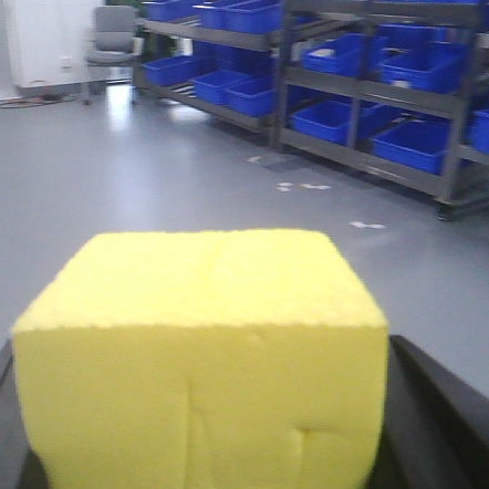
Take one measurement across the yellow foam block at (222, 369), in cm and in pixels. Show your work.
Physical size ≈ 5.3 cm
Edge pixels: (16, 369), (386, 369)
Size in pixels = 386 − 16 = 370 px
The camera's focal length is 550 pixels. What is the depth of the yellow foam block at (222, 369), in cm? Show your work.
Distance from the camera = focal length × physical size / size in pixels = 550 × 5.3 / 370 = 7.9 cm
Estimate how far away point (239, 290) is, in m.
0.08
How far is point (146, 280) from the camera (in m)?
0.09
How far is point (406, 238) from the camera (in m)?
2.39
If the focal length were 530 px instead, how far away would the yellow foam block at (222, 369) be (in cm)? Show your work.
Distance from the camera = focal length × physical size / size in pixels = 530 × 5.3 / 370 = 7.6 cm
